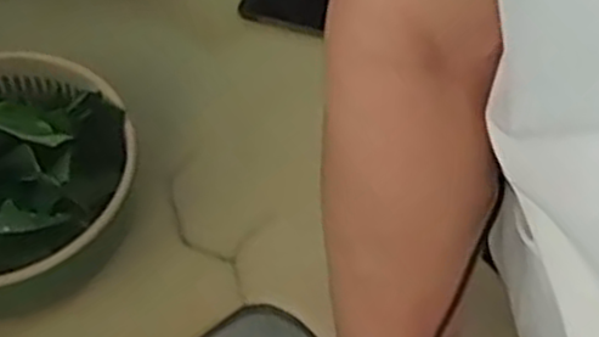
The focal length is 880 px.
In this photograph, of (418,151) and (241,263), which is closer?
(418,151)

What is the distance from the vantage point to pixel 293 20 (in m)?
0.790

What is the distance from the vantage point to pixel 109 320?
61.9 centimetres

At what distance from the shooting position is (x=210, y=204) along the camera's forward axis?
67.8 cm

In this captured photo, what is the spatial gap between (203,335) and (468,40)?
1.033 feet

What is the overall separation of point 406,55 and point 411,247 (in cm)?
9.7

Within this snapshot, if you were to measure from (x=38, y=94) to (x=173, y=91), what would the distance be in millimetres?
114

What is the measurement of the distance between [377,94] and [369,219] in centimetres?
6.6

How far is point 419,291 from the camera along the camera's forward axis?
0.440m

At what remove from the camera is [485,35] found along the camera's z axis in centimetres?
41.3

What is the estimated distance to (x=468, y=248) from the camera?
1.436 ft

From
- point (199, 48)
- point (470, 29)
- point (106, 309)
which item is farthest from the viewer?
point (199, 48)

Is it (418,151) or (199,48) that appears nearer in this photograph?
(418,151)

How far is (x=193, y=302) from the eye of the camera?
0.633m

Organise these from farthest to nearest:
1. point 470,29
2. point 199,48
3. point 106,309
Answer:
point 199,48 > point 106,309 > point 470,29

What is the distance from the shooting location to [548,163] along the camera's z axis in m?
0.372

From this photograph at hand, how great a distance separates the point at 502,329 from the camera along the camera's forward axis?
563 mm

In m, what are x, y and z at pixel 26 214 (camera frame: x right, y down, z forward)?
(-0.178, 0.030, 0.569)

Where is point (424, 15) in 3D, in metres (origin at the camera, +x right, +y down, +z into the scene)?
(0.056, -0.068, 0.392)

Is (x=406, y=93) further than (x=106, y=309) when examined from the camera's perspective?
No

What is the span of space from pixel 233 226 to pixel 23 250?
16.2 cm

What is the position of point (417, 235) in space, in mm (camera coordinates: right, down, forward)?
(58, 33, 433)

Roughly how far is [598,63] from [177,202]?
42.6 centimetres
